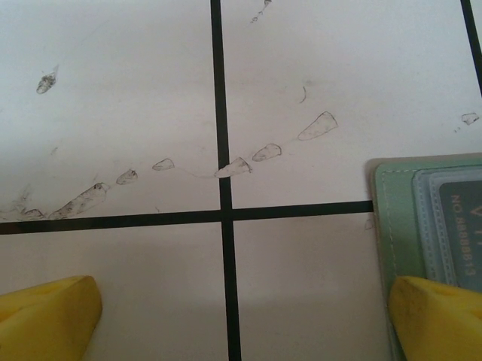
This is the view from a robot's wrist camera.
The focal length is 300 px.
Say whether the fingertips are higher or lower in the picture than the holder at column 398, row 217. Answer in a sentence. The fingertips are lower in the picture.
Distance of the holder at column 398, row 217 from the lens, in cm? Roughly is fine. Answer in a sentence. Looking through the camera, the holder at column 398, row 217 is about 10 cm away.
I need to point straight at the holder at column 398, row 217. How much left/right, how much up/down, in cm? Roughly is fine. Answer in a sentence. To aim the arm at the holder at column 398, row 217, jog it 5 cm right and 2 cm up.
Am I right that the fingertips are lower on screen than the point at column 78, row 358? No.
